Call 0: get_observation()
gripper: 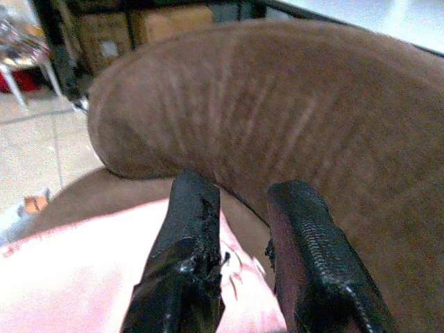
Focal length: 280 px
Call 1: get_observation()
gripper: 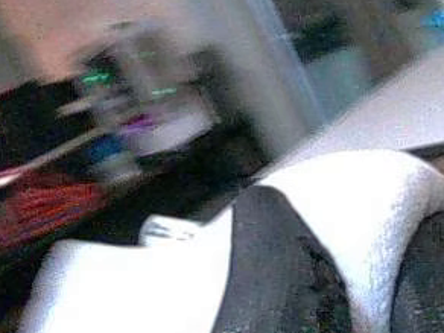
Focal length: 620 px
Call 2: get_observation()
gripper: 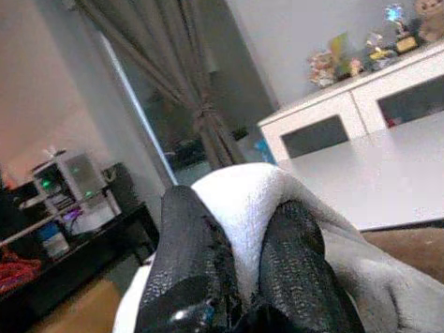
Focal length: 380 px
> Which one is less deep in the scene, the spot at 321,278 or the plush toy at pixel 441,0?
spot at 321,278
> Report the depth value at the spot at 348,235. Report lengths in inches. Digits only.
4.2
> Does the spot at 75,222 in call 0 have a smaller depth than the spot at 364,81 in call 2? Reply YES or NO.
YES
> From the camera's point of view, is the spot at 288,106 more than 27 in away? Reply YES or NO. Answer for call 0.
NO
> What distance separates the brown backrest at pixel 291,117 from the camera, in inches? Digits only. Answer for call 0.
18.9
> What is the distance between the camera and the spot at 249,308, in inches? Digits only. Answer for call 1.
2.6
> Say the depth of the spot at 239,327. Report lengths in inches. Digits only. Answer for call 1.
2.6
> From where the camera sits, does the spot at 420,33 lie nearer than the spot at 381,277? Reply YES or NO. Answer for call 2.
NO
